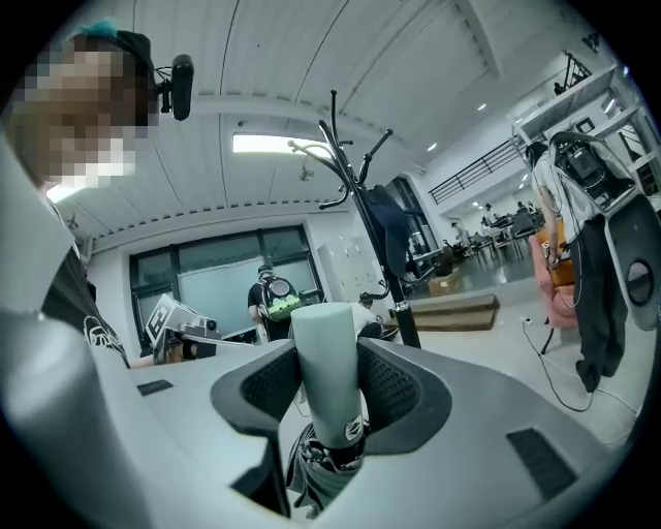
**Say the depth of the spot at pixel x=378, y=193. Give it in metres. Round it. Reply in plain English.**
Looking through the camera, the spot at pixel x=378, y=193 is about 0.4 metres away.

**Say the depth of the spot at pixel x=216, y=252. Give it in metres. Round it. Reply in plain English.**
Looking through the camera, the spot at pixel x=216, y=252 is about 2.6 metres away.

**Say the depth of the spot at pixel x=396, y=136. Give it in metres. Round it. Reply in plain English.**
Looking through the camera, the spot at pixel x=396, y=136 is about 1.9 metres away.

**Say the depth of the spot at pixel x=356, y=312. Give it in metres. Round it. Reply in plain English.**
Looking through the camera, the spot at pixel x=356, y=312 is about 2.0 metres away.

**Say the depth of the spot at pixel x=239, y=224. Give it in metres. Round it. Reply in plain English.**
Looking through the camera, the spot at pixel x=239, y=224 is about 2.6 metres away.

